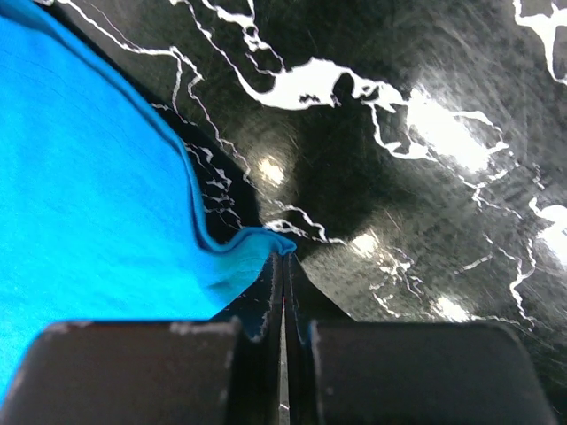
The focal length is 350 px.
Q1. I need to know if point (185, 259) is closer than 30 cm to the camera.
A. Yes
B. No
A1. A. Yes

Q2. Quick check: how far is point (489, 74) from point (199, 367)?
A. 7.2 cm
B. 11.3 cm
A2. B. 11.3 cm

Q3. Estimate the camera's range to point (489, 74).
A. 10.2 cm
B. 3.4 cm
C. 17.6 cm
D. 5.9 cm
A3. A. 10.2 cm

